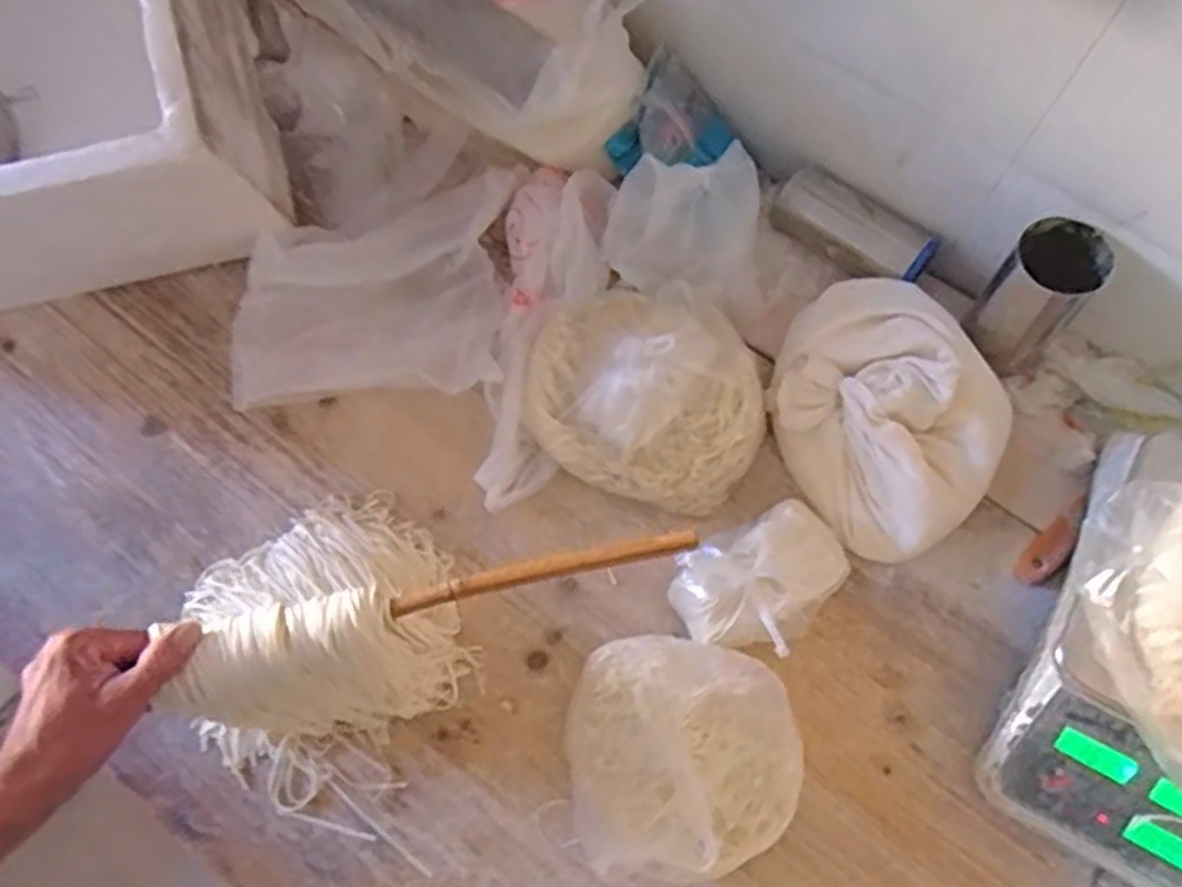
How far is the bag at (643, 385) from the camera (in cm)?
75.5
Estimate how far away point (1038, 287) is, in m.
0.70
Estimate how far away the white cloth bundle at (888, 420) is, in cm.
75.4
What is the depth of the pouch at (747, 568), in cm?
71.4
